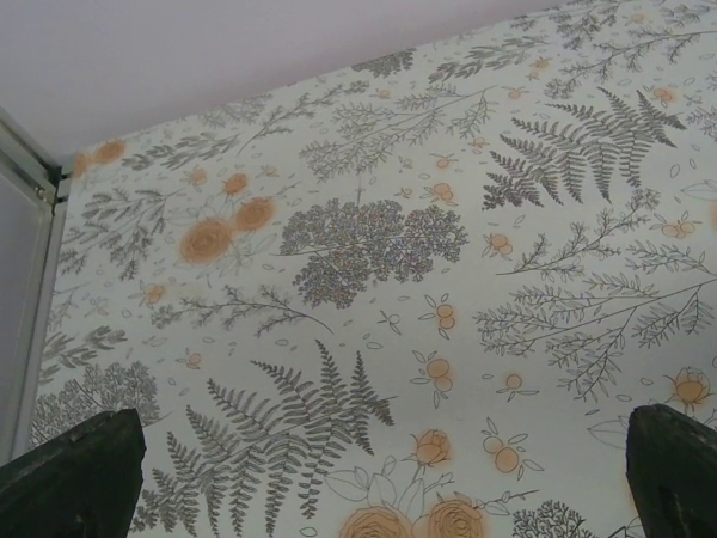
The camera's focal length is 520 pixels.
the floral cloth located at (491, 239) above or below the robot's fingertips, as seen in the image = Above
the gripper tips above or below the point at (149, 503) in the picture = Above
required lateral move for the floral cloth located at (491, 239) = Right
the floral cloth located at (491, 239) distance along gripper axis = 10 inches
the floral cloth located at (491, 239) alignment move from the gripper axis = Right 3 inches, down 3 inches
